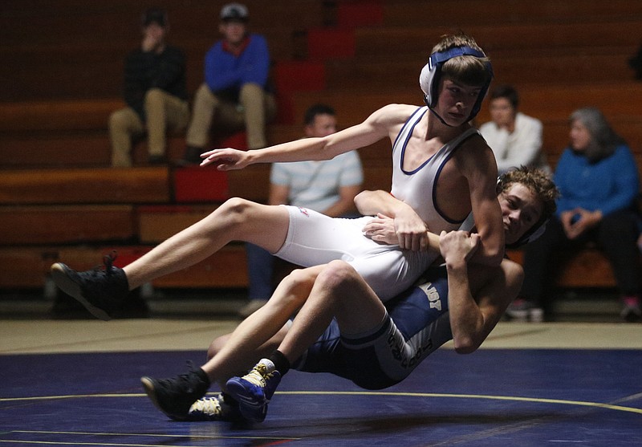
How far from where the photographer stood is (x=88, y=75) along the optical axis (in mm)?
15930

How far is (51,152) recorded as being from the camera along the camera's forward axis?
1426cm

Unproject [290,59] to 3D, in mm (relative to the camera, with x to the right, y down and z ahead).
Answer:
(-217, -1152, 15195)

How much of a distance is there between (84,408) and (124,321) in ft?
18.8

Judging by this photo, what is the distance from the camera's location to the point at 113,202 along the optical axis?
42.7ft

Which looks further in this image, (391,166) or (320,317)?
(391,166)

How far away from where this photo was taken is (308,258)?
6.19 meters

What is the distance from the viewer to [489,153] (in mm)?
5832

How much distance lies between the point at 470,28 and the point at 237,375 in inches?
369

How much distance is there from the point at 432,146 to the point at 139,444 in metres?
1.35

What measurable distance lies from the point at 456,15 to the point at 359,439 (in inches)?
401

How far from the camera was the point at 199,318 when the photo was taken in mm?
12164

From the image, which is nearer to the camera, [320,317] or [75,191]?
[320,317]

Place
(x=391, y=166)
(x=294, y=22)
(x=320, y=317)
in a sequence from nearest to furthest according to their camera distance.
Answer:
(x=320, y=317)
(x=391, y=166)
(x=294, y=22)

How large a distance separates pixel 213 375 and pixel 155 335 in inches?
202

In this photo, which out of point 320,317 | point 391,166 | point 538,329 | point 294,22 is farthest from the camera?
point 294,22

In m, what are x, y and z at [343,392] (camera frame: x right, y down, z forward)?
(0.07, 0.55, 7.11)

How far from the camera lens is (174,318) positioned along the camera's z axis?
12.2m

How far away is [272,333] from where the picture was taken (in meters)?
5.66

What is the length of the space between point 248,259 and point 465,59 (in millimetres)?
6114

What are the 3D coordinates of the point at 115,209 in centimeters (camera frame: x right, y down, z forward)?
(-122, -9, 1284)

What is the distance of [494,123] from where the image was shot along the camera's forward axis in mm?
12062

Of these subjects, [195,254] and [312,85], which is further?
[312,85]
